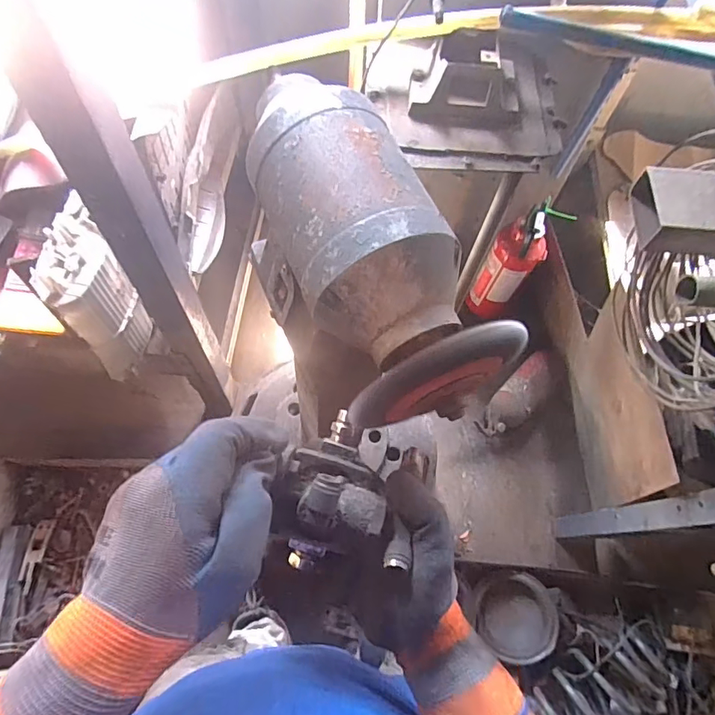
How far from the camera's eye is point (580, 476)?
1.352 m

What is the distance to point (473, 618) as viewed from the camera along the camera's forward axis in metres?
1.181

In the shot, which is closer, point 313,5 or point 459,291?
point 459,291

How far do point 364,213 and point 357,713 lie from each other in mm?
319

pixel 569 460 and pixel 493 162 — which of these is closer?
pixel 493 162

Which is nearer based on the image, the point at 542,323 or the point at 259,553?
the point at 259,553

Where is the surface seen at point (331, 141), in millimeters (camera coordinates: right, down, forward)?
(-19, -157, 351)

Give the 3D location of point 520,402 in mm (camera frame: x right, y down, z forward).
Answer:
(448, 122, 1330)

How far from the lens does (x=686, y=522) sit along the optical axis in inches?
31.43

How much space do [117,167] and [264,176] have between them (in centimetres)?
36.4

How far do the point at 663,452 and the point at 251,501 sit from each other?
0.818 m

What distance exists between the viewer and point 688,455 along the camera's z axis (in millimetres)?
924

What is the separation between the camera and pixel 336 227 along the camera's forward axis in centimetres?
33.1

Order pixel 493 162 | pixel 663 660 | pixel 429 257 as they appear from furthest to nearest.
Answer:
pixel 663 660 > pixel 493 162 > pixel 429 257

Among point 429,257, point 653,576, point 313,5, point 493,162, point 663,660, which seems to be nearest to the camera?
point 429,257

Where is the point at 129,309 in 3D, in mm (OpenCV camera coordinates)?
(-458, -97, 971)

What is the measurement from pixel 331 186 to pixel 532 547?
124.2 centimetres

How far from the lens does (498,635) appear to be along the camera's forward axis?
1.154m

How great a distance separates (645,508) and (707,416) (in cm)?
21.0

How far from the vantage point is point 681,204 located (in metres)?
0.591

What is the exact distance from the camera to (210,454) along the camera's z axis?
243mm

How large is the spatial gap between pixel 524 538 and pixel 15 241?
1.469m

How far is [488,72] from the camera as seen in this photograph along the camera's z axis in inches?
30.12
